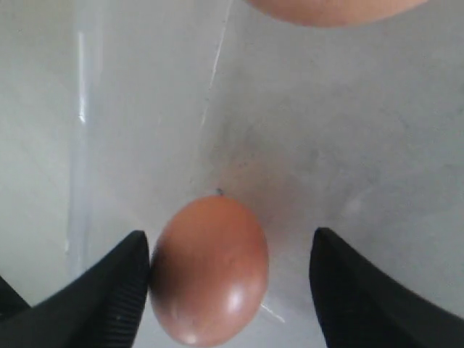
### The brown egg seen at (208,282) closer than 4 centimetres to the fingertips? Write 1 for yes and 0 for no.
1

